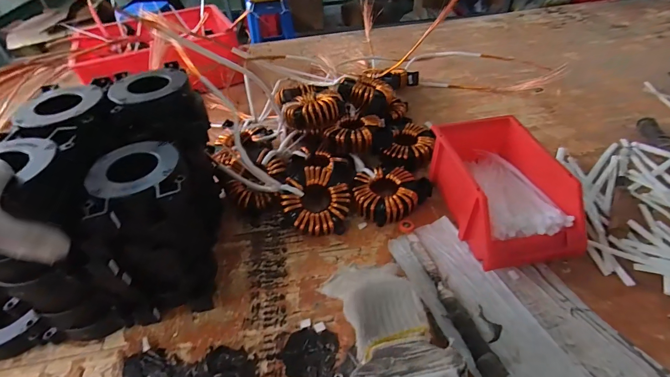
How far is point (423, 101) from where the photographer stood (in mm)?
921

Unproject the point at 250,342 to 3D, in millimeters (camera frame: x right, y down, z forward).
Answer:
(-115, 208, 467)

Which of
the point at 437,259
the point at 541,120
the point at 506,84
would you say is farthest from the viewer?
the point at 506,84

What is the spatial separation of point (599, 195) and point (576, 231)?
0.20 m

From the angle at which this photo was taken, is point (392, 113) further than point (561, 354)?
Yes

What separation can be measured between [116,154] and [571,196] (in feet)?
2.10

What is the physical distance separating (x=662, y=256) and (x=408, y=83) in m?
0.61

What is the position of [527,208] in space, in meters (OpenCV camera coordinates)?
(0.293, 0.031, 0.527)

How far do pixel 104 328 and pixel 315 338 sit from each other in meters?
0.30

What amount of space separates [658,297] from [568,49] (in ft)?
3.12

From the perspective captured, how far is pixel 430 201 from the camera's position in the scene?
0.65 meters

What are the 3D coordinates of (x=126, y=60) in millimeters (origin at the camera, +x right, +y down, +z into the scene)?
(-556, -340, 922)

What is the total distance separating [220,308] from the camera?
1.656 feet

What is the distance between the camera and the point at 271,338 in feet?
1.54

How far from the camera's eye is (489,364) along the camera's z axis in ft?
1.31

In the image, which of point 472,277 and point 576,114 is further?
point 576,114

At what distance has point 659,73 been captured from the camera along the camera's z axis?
1037mm

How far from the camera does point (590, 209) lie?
1.963ft

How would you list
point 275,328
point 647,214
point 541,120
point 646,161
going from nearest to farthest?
point 275,328 → point 647,214 → point 646,161 → point 541,120

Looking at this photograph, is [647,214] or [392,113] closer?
[647,214]

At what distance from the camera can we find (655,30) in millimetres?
1290

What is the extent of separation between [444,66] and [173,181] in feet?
3.06

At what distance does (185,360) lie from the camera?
0.46 metres
